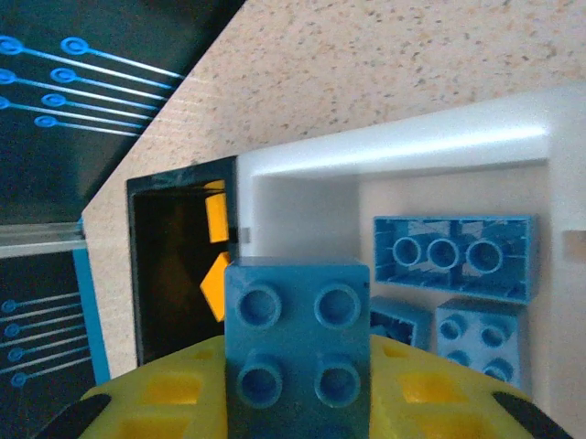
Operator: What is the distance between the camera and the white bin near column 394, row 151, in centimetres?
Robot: 10.5
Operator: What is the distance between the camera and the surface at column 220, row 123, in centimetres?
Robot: 29.1
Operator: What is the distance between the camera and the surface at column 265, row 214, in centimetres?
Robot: 15.0
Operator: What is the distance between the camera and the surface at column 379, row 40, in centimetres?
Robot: 19.0
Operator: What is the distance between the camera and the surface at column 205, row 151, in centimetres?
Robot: 30.8
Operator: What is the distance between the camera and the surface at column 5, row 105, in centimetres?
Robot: 31.3
